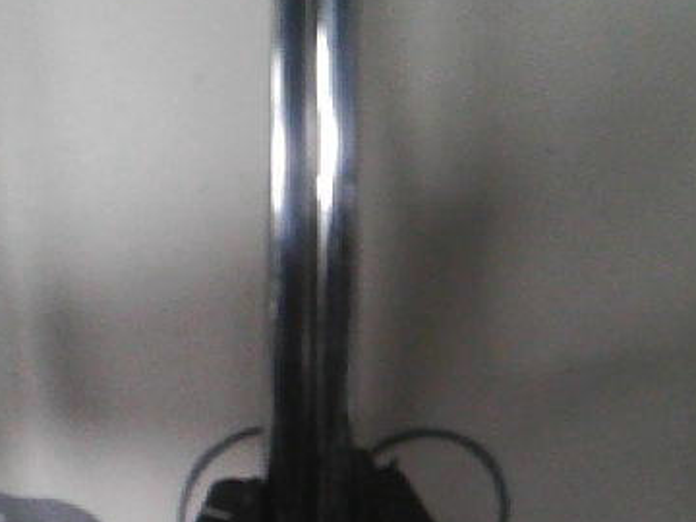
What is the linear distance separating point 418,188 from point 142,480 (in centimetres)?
5.7

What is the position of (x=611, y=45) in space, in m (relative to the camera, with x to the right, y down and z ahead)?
(0.032, -0.026, 0.119)

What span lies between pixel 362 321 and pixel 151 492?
0.040m

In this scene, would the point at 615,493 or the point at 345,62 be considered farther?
the point at 615,493

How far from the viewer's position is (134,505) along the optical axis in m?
0.136

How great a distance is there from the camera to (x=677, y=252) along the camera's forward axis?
4.98 inches

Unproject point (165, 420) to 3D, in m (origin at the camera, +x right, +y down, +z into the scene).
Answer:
(-0.026, 0.022, 0.132)

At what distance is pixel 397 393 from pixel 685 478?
4.2 centimetres

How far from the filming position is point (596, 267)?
0.127 meters

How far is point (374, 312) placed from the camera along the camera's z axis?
128 millimetres

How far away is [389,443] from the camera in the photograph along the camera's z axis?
0.440 feet

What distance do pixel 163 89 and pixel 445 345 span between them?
5.0 centimetres

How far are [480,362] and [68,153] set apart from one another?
0.061 metres

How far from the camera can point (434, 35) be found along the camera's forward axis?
11.8 centimetres

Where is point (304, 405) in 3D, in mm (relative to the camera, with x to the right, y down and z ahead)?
(-6, 19, 122)

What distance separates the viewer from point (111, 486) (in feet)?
0.443

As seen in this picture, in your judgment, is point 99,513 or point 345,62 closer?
point 345,62

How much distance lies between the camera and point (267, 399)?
0.127 metres

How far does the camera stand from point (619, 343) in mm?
130

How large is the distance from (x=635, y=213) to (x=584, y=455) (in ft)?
0.114
